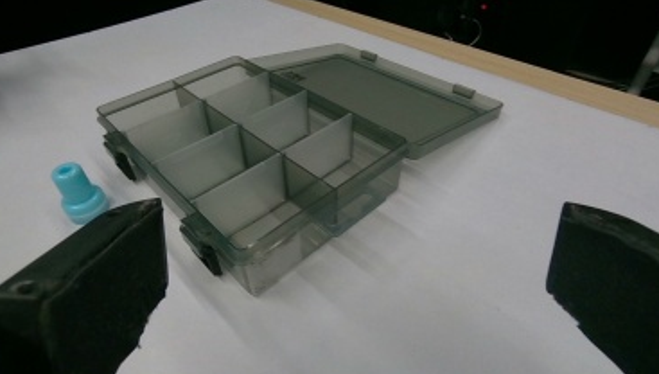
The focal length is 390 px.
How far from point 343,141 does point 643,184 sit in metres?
0.21

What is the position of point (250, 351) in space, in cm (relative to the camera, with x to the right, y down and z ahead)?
(-3.9, 8.1, 19.3)

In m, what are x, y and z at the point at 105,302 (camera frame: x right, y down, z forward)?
(-0.037, 0.019, 0.064)

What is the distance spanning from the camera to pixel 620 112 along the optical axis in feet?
1.22

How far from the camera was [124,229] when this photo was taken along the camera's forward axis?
0.07m

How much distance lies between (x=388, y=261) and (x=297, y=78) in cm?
21.6

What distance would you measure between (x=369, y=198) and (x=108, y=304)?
0.552ft

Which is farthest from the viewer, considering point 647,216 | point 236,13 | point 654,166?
point 236,13

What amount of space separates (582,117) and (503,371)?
252mm

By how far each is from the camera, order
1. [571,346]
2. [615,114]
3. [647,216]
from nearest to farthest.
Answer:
1. [571,346]
2. [647,216]
3. [615,114]

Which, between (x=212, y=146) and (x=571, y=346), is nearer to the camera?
(x=571, y=346)

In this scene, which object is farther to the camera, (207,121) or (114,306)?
(207,121)

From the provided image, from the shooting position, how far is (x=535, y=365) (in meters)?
0.19

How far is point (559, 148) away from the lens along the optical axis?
0.31 m

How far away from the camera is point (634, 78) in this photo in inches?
52.48

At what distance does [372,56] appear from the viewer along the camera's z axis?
423 mm

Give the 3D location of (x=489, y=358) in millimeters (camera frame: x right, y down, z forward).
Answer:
(76, 82, 189)

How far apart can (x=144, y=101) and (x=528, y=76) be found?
39.8 cm

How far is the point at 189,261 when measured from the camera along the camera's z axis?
0.769 feet

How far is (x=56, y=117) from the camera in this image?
0.36 metres

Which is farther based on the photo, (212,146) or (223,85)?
(223,85)

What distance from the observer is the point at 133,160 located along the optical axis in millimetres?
272

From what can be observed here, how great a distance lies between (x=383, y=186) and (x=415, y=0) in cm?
132.7
